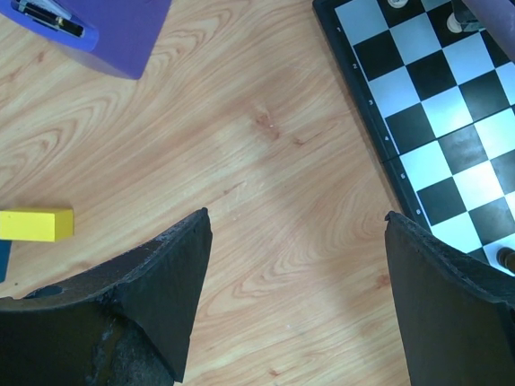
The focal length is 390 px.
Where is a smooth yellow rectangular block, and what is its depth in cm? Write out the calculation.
Position in the image: (41, 224)
Endpoints: (36, 208), (36, 241)
Size in the image = 241 − 208 = 33 px
Real size ≈ 2.8 cm
Distance from the camera = focal length × real size / size in the image = 390 × 2.8 / 33 = 33.1 cm
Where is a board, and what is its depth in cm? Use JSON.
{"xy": [469, 135], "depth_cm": 31.0}
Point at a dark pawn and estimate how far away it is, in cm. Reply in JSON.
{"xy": [511, 259], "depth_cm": 29.5}
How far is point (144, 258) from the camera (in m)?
0.10
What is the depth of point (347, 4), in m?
0.31
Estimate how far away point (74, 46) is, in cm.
27.4
